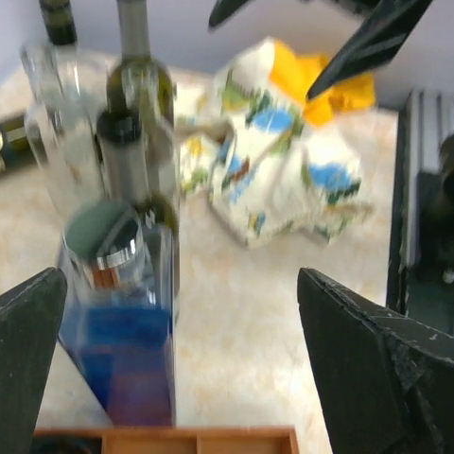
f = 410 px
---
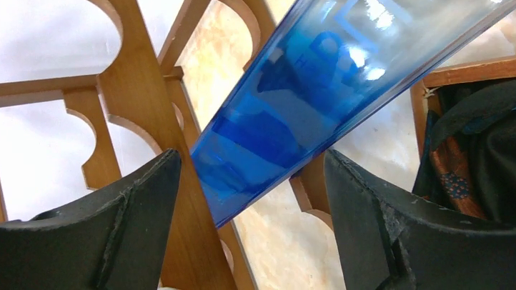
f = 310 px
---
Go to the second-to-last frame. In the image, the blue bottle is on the left.
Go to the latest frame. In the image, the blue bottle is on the right.
